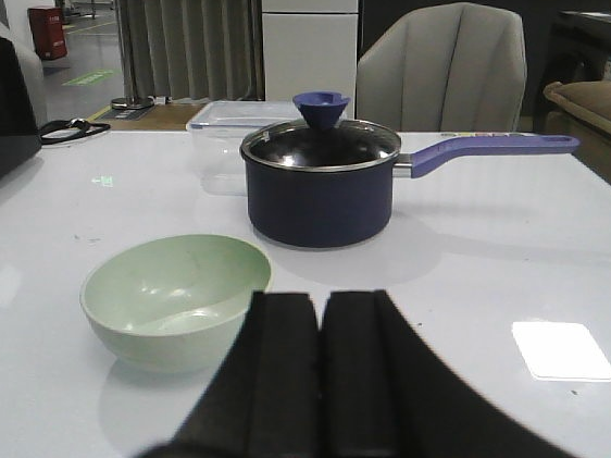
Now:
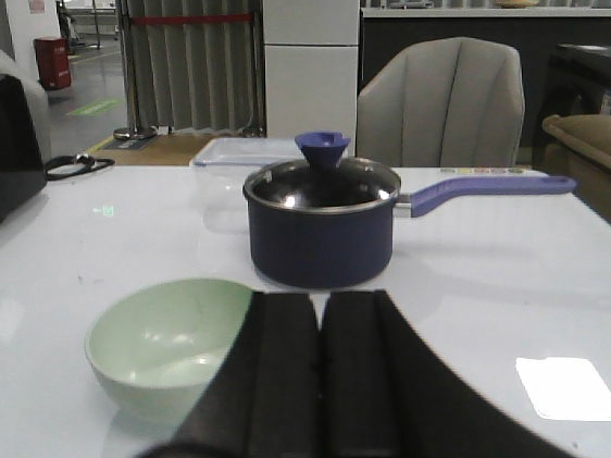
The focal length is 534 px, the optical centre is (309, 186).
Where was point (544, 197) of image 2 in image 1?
[544, 160]
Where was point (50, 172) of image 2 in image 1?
[45, 136]
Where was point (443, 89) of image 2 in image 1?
[443, 56]
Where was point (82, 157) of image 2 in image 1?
[77, 121]
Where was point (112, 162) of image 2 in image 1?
[108, 127]
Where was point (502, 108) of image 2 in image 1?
[504, 74]
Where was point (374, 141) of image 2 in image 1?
[374, 107]
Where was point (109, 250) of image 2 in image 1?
[105, 211]
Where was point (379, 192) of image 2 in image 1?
[379, 151]
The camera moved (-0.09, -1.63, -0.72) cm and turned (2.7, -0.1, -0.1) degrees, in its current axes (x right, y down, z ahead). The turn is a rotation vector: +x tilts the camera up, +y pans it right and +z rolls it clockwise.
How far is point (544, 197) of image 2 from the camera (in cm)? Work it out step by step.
In image 1: (544, 160)
Lens distortion: small
Corrected for the turn = (544, 160) rotated by (-2.7, 0.1, 0.1) degrees = (545, 186)
Parallax in y = 186 - 197 = -11 px
Pixels from centre = 186 - 186 = 0 px
Depth = (focal length * move down - pixels from centre * move ahead) / parallax = (534 * (-1.63) - 0 * (-0.72)) / (-11) = (-870.42 - 0) / (-11) = -870.42 / (-11) = 79.1 cm
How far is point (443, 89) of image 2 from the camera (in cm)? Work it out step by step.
In image 1: (443, 56)
Lens distortion: small
Corrected for the turn = (443, 56) rotated by (-2.7, 0.1, 0.1) degrees = (443, 83)
Parallax in y = 83 - 89 = -6 px, too small to triangulate
Depth by eye: about 147.7 cm
